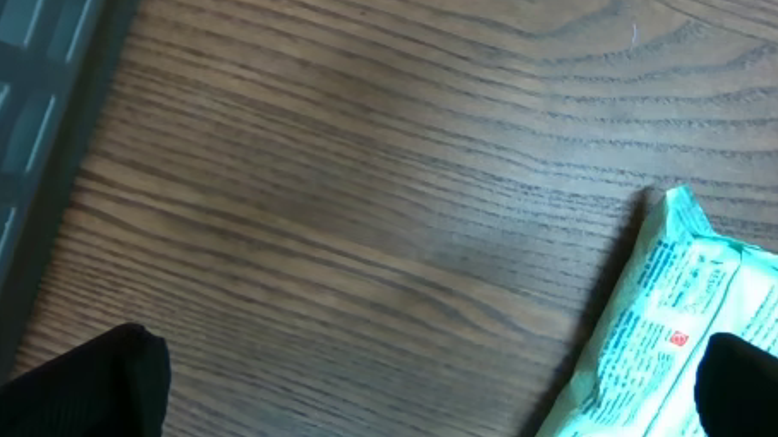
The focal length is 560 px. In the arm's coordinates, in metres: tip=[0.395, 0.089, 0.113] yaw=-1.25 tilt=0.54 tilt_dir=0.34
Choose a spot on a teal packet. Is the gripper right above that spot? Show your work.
Teal packet: pixel (705, 287)
Spot straight below the gripper: (428, 274)
Offset right in the picture ≈ 0.091 m
Offset up in the picture ≈ 0.000 m
Picture right, in the arm's axes = (cos(yaw), sin(yaw)) = (cos(-1.25), sin(-1.25)) = (0.315, -0.949)
Picture up, in the arm's axes = (-sin(yaw), cos(yaw)) = (0.949, 0.315)
Move = offset right × picture right + offset up × picture up = 0.091 × (0.315, -0.949) + 0.000 × (0.949, 0.315) = (0.029, -0.086) m
Goal = tip + move = (0.395, 0.089) + (0.029, -0.086) = (0.424, 0.003) m
Length of the move = √(0.029² + (-0.086)²) = 0.091 m
Lined up (within 0.02 m)? 0.091 ≥ 0.02, so no
